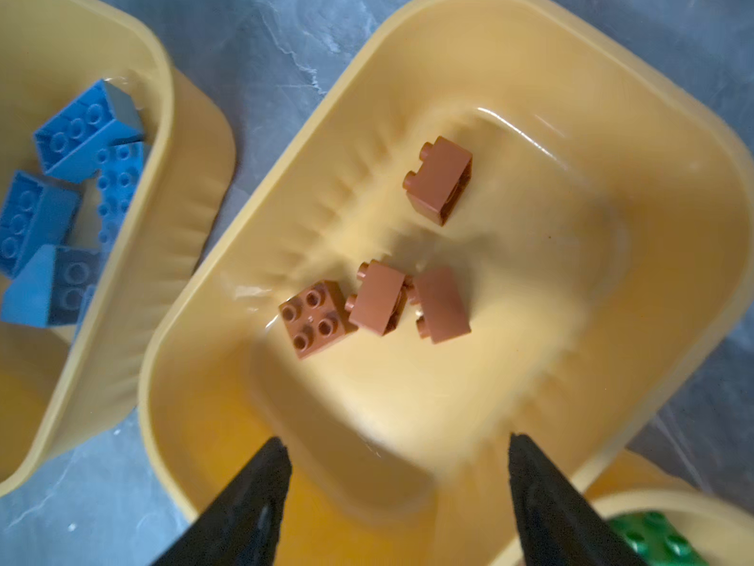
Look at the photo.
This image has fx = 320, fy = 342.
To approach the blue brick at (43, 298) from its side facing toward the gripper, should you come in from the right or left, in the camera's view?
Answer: right
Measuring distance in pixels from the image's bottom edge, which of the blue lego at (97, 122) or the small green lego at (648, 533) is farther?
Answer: the blue lego
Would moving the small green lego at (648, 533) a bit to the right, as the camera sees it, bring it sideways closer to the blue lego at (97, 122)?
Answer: no
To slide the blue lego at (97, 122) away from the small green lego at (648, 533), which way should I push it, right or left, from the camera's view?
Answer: left
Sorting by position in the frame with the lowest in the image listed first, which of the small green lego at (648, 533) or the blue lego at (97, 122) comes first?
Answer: the small green lego
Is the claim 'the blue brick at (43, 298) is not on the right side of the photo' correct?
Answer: yes
